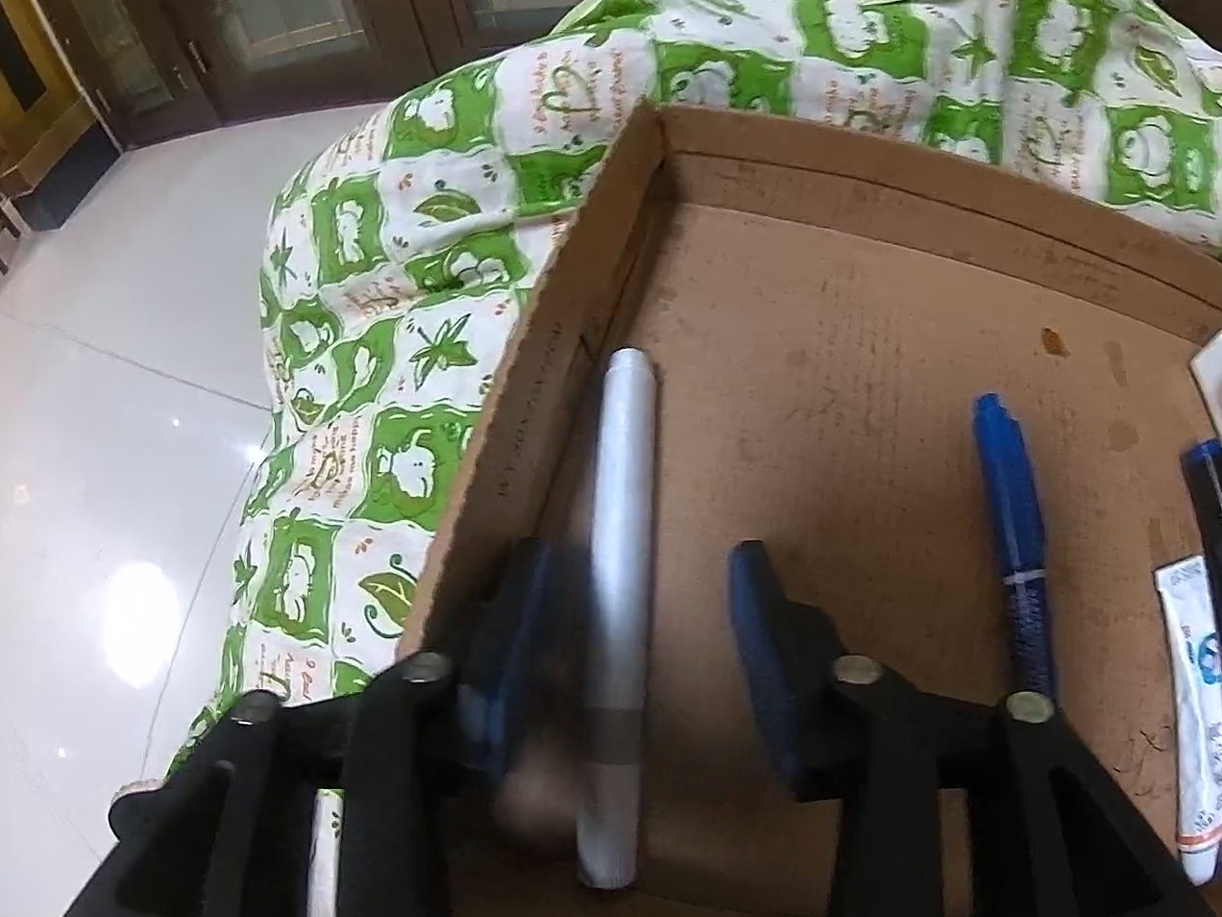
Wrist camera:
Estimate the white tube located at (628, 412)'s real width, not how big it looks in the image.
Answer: roughly 1.3 cm
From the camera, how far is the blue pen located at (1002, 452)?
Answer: Somewhere near 12.8 cm.
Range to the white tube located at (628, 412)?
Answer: About 14.1 cm from the camera.
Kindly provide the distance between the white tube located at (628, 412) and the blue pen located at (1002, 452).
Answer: Approximately 9.5 cm.
